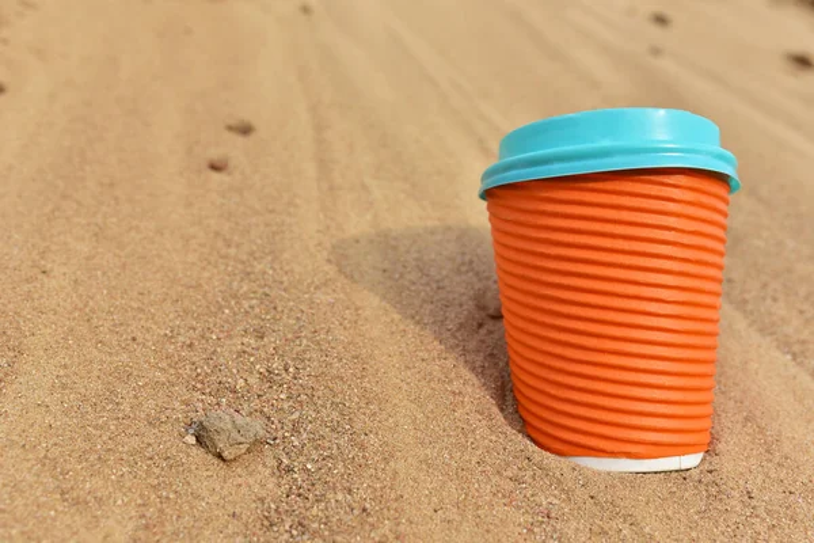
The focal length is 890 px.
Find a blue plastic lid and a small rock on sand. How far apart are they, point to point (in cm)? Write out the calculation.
Blue plastic lid: at (611, 145), depth: about 28.5 cm
Small rock on sand: at (228, 433), depth: about 28.4 cm
Difference in the image plane: about 15.2 cm
Depth difference = 28.5 - 28.4 = 0.1 cm
Total distance = sqrt(difference in the image plane^2 + depth difference^2) = sqrt(15.2^2 + 0.1^2) = 15.2 cm
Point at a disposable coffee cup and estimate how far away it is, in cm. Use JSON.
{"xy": [613, 283], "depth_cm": 28.9}
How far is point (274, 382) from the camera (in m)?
0.31
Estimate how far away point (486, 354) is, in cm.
34.6
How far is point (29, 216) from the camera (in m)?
0.37
